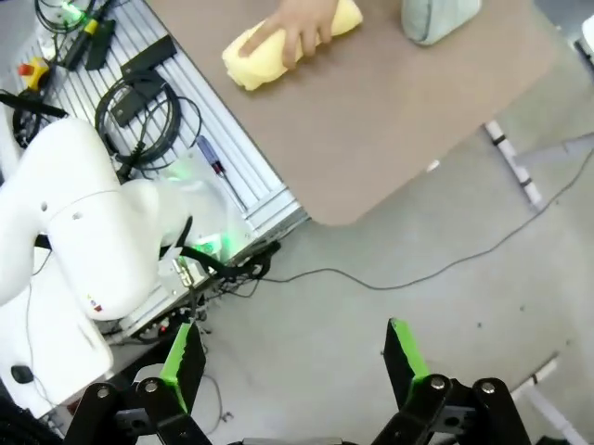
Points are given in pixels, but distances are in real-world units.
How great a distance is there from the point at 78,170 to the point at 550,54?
2.577ft

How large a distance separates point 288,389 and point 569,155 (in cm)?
157.1

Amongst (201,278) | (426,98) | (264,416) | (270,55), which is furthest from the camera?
(264,416)

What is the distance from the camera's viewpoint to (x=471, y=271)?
1384mm

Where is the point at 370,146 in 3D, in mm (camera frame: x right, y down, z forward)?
(113, -131, 504)

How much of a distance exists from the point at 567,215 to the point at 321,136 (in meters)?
1.557

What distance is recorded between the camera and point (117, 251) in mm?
328

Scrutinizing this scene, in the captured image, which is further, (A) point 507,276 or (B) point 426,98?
(A) point 507,276

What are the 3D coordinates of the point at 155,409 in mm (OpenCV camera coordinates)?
(-45, 57, 90)

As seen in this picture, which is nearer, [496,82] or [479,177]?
[496,82]

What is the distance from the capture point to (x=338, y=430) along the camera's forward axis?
1507 mm

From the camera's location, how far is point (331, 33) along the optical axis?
1.540 ft

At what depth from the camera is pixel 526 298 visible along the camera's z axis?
1.365m

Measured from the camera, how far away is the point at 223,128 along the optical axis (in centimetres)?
67.5

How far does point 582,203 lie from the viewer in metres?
1.303

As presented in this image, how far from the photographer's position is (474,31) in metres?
0.466

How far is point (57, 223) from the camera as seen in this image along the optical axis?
0.297 metres

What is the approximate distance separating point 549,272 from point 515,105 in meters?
0.833

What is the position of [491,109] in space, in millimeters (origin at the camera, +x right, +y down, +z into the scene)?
(324, -202, 474)

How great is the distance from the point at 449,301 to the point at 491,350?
382 mm

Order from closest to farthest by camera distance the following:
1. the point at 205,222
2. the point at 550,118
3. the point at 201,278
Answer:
1. the point at 205,222
2. the point at 201,278
3. the point at 550,118

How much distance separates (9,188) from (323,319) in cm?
134.3

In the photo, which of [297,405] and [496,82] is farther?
[297,405]
